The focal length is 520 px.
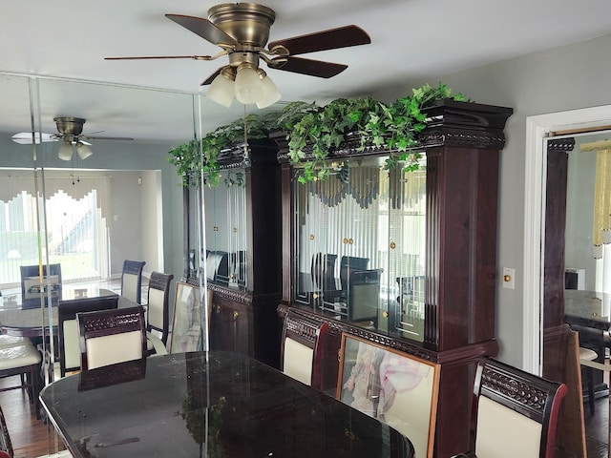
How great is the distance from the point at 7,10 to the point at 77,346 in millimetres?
2189

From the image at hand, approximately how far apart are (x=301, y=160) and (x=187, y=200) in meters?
0.98

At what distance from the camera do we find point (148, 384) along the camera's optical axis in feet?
7.98

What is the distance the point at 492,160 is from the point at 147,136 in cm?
238

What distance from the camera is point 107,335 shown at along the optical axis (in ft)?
9.86

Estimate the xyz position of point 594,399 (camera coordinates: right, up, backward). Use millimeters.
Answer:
(1463, -864, -2633)

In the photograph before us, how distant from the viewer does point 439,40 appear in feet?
8.14

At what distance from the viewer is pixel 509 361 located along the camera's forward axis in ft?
9.62

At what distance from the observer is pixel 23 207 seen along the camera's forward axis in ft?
10.5

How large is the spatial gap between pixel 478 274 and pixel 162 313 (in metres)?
2.32

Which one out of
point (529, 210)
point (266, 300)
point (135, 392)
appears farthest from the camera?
point (266, 300)

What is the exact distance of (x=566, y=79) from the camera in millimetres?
2598

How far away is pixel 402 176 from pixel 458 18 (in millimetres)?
978

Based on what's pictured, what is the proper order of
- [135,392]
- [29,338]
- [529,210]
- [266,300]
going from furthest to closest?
[266,300]
[29,338]
[529,210]
[135,392]

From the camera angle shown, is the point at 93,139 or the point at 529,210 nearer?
the point at 529,210

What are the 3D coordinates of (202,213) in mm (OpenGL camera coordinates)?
(-803, 123, -4066)

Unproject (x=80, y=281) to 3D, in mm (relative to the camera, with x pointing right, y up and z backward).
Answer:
(-1491, -345, -3445)

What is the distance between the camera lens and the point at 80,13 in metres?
2.07

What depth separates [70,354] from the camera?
11.2ft

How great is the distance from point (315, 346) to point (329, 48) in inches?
56.6

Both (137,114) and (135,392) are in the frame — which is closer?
(135,392)

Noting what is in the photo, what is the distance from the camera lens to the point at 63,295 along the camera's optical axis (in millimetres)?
3379

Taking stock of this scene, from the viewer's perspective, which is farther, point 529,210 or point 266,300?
point 266,300
